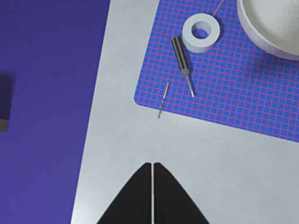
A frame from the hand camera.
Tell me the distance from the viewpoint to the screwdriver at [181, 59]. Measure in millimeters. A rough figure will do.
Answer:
281
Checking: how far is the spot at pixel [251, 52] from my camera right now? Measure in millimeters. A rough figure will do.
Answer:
287
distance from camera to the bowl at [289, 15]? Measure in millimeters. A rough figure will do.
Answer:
287
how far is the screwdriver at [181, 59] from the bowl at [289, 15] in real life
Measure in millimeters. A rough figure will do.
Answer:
196
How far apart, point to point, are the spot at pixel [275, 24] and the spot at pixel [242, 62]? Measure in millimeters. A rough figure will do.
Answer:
84
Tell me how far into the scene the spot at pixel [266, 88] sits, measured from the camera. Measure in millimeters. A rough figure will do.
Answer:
277
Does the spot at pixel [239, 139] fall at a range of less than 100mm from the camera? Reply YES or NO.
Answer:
NO
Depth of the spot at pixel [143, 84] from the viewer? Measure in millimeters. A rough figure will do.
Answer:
296
